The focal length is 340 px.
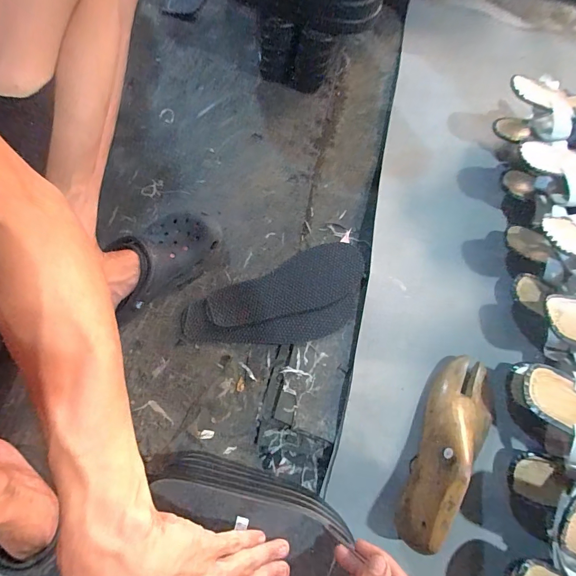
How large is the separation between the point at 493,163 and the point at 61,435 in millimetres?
702

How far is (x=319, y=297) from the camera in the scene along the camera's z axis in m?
0.505

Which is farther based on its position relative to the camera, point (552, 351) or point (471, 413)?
point (552, 351)

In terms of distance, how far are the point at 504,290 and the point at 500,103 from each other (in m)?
0.380

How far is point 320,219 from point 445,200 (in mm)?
220

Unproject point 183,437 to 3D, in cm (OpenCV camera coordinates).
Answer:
(-14.4, 20.5, 47.2)

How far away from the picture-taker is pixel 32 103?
0.311m

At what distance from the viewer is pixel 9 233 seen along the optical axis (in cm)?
23.1

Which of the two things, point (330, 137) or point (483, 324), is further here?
point (330, 137)

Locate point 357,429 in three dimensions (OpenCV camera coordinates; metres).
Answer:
(0.092, 0.186, 0.454)

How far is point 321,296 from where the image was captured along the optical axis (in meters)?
0.506

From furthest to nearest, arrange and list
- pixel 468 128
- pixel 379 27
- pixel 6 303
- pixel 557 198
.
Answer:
1. pixel 379 27
2. pixel 468 128
3. pixel 557 198
4. pixel 6 303

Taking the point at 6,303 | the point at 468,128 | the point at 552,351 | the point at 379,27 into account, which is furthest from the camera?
the point at 379,27

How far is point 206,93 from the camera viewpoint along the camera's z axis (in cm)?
65.6

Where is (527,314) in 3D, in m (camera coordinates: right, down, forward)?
(0.349, 0.038, 0.502)

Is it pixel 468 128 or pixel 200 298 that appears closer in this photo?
pixel 200 298

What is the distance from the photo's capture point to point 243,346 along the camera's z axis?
50.2cm

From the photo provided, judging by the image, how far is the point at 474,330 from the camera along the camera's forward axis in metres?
0.505

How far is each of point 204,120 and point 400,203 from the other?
1.273 ft

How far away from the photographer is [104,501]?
0.739 feet

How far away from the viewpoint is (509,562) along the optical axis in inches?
16.54

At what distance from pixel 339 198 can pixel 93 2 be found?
40.9 centimetres

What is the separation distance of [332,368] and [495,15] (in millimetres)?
788
